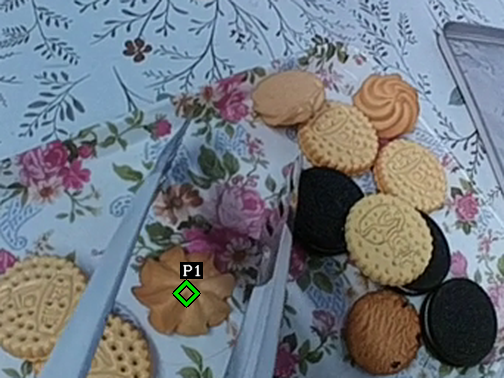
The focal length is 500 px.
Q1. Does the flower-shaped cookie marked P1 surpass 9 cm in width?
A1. No

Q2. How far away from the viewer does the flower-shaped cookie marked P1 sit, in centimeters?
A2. Roughly 20.8 cm from the viewpoint.

